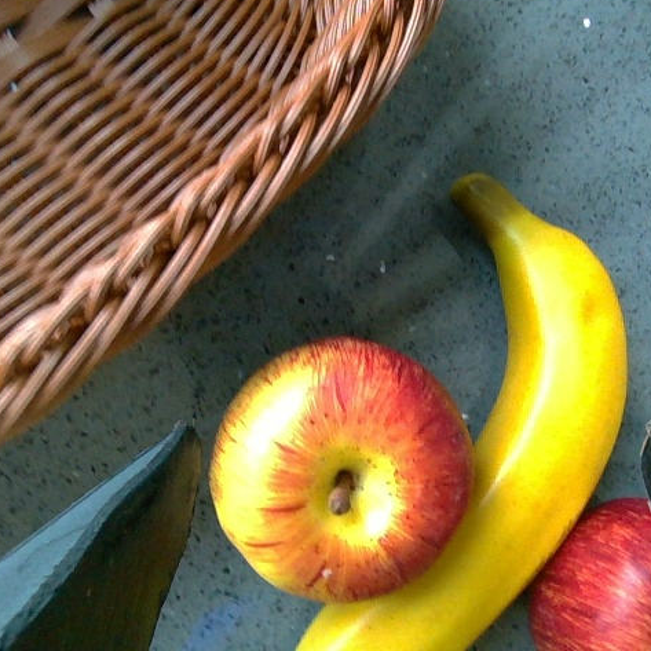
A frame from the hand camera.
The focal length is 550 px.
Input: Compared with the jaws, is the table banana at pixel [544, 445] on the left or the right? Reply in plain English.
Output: Horizontally, the table banana at pixel [544, 445] is offset from the gripper to the right.
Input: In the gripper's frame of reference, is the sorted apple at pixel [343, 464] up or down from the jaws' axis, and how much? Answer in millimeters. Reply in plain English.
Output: The TCP, moving up or down in the end effector's frame to center on the sorted apple at pixel [343, 464], needs to go 32 mm down.
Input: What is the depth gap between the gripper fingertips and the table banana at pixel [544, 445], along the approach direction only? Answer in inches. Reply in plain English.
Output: The forward offset of the table banana at pixel [544, 445] from the gripper's fingertips along the gripper's axis is 2.2 in.
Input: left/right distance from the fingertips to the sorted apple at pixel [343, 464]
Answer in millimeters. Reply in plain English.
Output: Seen from the wrist camera, the sorted apple at pixel [343, 464] is offset from the fingertips by 15 mm left.
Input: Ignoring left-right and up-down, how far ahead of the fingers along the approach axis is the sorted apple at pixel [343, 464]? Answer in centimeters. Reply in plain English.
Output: Moving straight along its axis, the tool tip reaches the level of the sorted apple at pixel [343, 464] after 2.8 cm.
